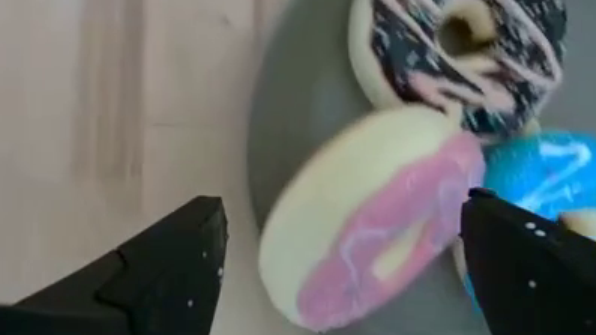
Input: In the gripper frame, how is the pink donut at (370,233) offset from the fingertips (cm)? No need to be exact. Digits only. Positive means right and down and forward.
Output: [+1, +2, +2]
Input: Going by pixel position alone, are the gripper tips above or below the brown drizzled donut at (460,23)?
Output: below
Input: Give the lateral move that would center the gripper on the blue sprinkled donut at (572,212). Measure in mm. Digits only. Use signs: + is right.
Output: +84
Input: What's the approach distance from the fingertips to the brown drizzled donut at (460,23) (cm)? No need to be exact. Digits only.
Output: 8
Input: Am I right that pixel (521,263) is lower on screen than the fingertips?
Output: yes
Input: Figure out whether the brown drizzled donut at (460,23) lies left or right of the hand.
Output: right
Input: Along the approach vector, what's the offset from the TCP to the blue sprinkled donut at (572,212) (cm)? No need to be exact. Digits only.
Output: 5
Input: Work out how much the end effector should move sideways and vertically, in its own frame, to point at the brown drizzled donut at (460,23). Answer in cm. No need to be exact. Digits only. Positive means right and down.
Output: [+5, -3]
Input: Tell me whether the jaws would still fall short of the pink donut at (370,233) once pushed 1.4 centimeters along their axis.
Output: yes
